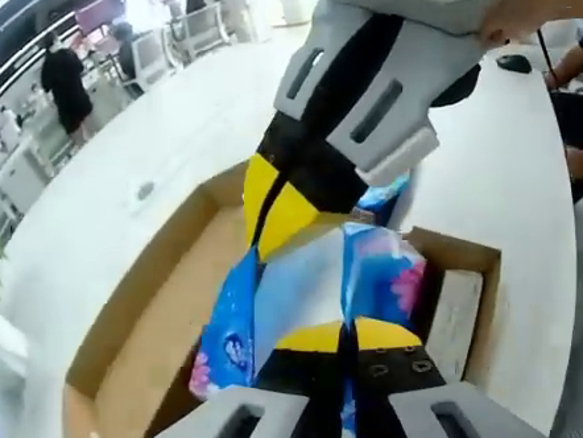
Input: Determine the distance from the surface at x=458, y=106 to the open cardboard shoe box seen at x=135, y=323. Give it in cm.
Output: 55.1 cm
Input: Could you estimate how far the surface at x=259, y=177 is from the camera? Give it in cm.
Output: 12.7 cm
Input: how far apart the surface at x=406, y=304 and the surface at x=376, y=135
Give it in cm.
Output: 8.9 cm
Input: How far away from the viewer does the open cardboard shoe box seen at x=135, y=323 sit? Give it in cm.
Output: 25.4 cm
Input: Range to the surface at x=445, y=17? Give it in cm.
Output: 5.8 cm
